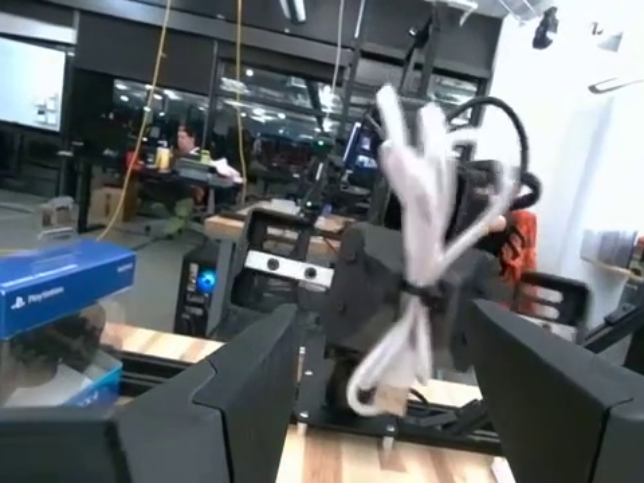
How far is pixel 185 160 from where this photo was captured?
3.642 metres

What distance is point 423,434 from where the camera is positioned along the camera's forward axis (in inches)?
21.06

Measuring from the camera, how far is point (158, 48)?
150.88 inches

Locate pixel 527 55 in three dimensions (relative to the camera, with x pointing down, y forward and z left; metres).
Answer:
(-1.633, 3.728, -1.811)

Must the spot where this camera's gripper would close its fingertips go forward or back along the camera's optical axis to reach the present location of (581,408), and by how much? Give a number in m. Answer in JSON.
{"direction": "back", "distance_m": 0.048}

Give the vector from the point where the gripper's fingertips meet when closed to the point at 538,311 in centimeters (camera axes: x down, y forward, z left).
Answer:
(1.7, 11.2, -9.8)

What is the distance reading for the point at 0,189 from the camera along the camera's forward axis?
176.00 inches

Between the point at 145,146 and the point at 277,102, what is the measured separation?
1.231 m

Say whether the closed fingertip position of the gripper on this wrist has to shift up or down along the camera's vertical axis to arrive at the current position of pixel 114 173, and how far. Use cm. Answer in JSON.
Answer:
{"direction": "up", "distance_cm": 59.7}

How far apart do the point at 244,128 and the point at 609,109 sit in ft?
10.241

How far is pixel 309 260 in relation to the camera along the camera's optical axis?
0.771 ft

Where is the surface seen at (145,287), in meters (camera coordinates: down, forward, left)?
(0.316, 3.007, 1.198)

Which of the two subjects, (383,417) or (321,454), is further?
(383,417)

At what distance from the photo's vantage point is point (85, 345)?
0.441 m

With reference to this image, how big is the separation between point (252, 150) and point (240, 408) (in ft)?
13.667

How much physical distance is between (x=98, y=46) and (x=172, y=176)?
1383 mm

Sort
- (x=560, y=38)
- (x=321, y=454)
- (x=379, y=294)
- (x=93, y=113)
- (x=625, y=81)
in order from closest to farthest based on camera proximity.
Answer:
(x=379, y=294) < (x=321, y=454) < (x=625, y=81) < (x=560, y=38) < (x=93, y=113)

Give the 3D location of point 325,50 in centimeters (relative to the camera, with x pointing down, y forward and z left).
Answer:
(-176.0, 401.1, -3.4)

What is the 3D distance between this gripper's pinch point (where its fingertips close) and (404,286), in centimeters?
5.5

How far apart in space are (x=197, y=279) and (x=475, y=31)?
12.253 ft

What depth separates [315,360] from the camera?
64.6cm

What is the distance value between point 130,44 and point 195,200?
145.3 centimetres

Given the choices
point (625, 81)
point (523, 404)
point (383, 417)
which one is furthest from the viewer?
point (625, 81)

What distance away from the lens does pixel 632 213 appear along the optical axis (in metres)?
3.344

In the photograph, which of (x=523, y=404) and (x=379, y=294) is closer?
(x=523, y=404)

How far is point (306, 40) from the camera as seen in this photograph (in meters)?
3.995

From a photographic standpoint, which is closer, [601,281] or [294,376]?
[294,376]
